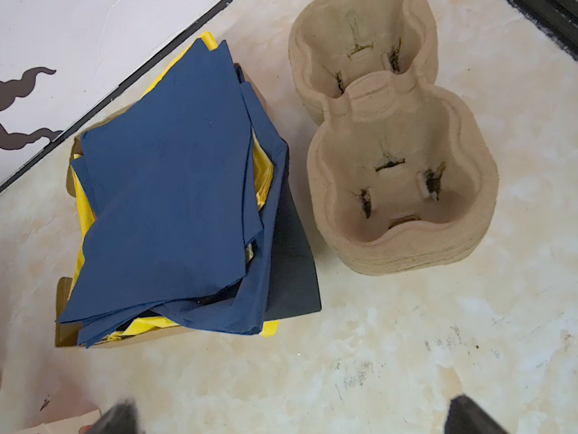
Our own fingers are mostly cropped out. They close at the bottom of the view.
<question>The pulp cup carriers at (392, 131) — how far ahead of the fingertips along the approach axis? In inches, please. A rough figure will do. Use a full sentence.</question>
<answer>Measured along the approach axis, the fingertips are short of the pulp cup carriers at (392, 131) by 7 in.</answer>
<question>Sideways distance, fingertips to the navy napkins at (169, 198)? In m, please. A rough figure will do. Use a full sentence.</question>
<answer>The TCP must translate sideways to align with the navy napkins at (169, 198), by 0.11 m to the left.</answer>
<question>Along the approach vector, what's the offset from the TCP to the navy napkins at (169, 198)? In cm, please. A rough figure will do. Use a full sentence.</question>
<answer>Looking down the gripper's axis, the fingertips are behind the navy napkins at (169, 198) by 24 cm.</answer>
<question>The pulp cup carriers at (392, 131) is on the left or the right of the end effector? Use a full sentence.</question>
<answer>Relative to my fingers, the pulp cup carriers at (392, 131) is on my right.</answer>
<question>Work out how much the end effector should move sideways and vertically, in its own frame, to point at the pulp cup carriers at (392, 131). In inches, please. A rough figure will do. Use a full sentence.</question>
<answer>The sideways and vertical offset from the gripper's axis to the pulp cup carriers at (392, 131) is 3 in to the right and 1 in up.</answer>
